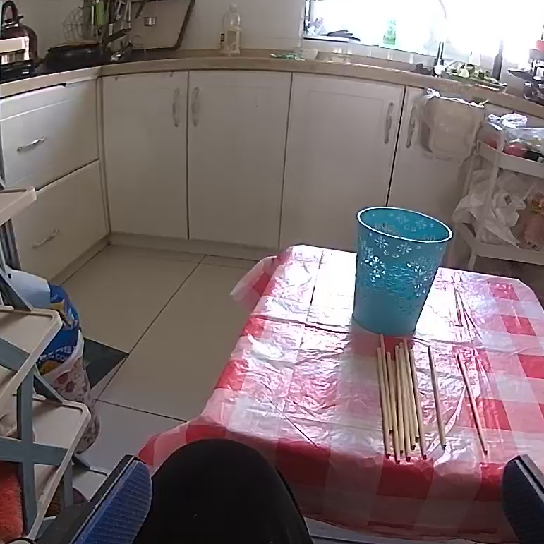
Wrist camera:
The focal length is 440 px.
How long is the blue basket?
a) 20 cm b) 48 cm c) 31 cm d) 75 cm
a
The blue basket less wide than 20 cm?
a) No b) Yes
b
What's the distance to the red-and-white checked cloth from the camera position?
a) 91 cm b) 54 cm
b
How far away from the viewer does the blue basket sit?
a) 57 cm b) 31 cm
a
